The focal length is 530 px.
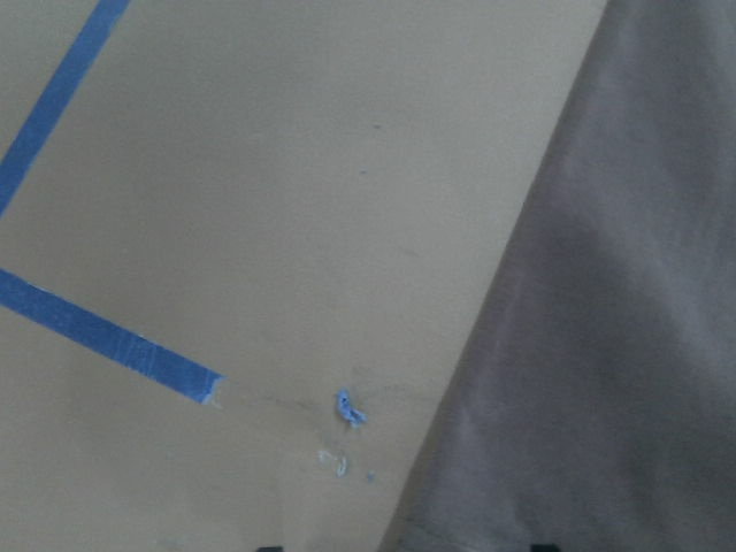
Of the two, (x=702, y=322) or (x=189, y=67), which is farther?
(x=189, y=67)

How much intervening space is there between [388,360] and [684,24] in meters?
0.150

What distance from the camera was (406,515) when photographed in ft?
0.510

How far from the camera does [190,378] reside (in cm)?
16.4

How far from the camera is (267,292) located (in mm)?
168

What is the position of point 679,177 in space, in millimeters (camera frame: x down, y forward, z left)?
(-32, 170, -99)

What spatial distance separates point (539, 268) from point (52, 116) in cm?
16.9

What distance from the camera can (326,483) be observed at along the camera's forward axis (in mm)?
158

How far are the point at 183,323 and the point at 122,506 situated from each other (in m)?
0.056

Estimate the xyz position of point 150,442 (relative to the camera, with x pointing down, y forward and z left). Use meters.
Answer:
(0.049, 0.161, 0.066)

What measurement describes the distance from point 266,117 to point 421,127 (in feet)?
0.169

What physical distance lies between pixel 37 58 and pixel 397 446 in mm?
178

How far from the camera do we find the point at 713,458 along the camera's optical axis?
154mm

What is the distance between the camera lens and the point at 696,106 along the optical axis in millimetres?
174

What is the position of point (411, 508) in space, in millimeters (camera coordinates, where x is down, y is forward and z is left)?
(67, 156, -12)

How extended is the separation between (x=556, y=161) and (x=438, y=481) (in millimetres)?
106

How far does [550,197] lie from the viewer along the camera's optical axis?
0.170m

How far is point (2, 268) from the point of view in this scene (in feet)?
0.563

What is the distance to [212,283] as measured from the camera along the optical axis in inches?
6.66
